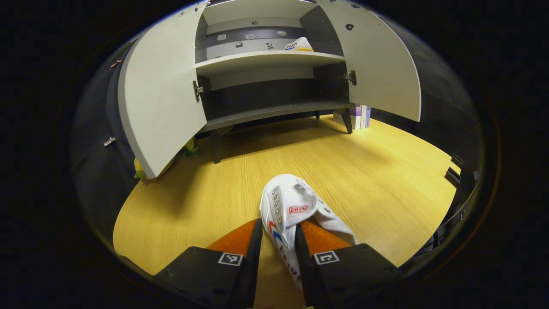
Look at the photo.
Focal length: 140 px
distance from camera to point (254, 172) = 0.314m
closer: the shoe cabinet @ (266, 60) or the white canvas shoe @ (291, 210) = the white canvas shoe
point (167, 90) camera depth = 0.135m
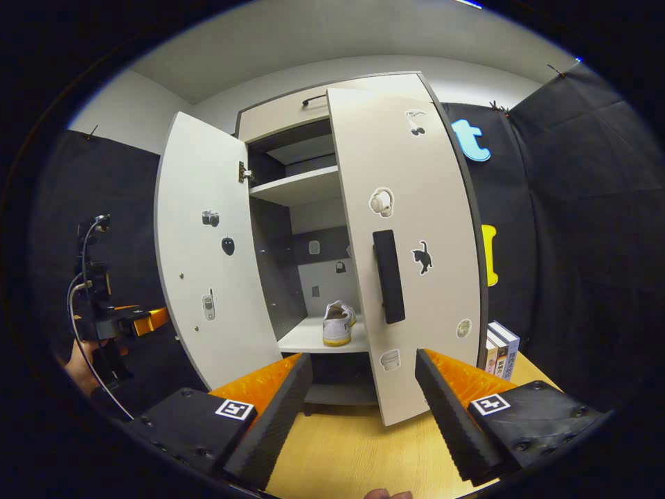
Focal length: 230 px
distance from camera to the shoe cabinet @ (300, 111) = 0.470m
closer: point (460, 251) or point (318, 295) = point (460, 251)
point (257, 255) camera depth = 0.538m
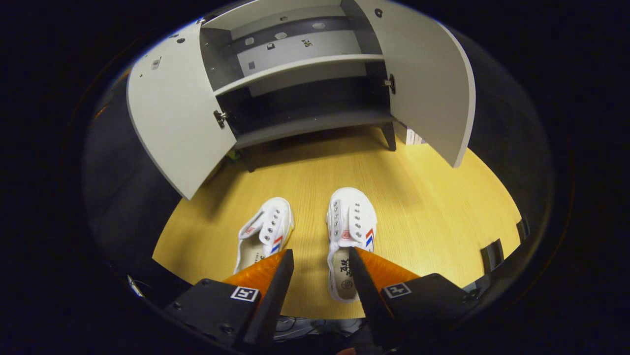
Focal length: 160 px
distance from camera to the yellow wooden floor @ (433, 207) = 0.265m
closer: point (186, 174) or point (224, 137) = point (186, 174)
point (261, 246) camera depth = 0.241m
